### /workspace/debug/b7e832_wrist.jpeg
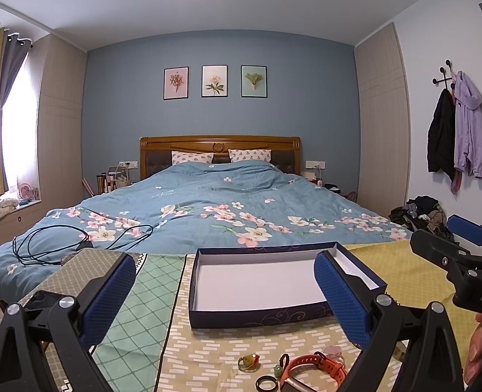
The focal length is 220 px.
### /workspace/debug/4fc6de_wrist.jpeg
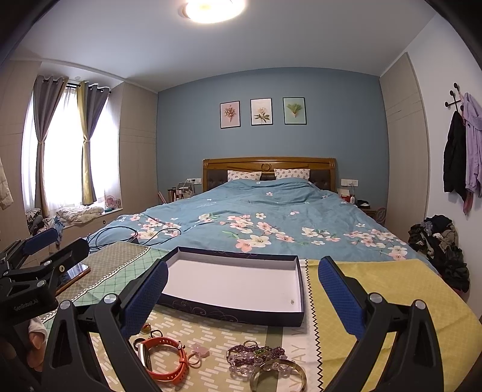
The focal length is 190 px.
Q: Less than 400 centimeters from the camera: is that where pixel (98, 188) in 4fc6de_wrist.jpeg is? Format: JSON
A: {"value": true}
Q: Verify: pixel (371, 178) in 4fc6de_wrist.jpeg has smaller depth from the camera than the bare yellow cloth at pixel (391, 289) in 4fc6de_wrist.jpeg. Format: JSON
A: {"value": false}
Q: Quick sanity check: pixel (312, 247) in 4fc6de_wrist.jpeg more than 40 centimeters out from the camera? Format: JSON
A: {"value": true}
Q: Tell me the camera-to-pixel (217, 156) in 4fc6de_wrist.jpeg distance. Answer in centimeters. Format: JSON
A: {"value_cm": 259}
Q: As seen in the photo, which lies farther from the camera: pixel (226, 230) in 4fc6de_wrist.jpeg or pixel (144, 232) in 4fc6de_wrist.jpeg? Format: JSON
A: {"value": "pixel (144, 232) in 4fc6de_wrist.jpeg"}
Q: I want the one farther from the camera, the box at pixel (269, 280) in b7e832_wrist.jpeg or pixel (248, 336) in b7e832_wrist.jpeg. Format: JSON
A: {"value": "box at pixel (269, 280) in b7e832_wrist.jpeg"}
